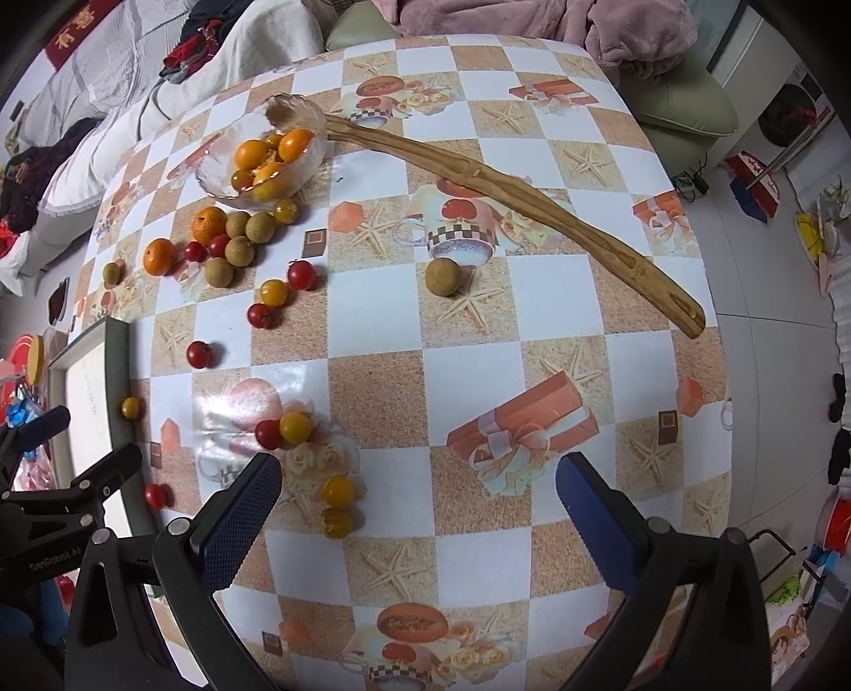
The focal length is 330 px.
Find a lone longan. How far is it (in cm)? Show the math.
Pixel: (443, 277)
Edges: (427, 265), (458, 289)
Apparent span = sqrt((458 - 427)^2 + (289 - 265)^2) = 39 px
True span: about 2.6 cm
Distance = focal length * true span / apparent span = 330 * 2.6 / 39 = 22.0 cm
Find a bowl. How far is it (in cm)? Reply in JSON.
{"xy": [264, 160], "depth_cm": 23.4}
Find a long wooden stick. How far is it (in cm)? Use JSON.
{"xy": [511, 202], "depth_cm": 21.9}
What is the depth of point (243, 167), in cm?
23.6
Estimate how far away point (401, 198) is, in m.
0.24
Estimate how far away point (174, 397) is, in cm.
23.3
